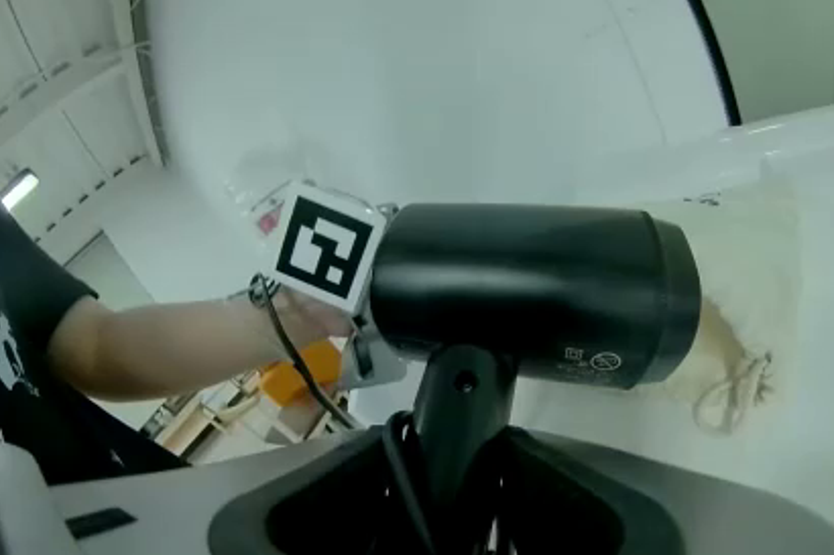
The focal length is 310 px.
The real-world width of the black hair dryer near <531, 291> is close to 6.5 centimeters.
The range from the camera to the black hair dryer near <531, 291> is 10.3 centimeters.
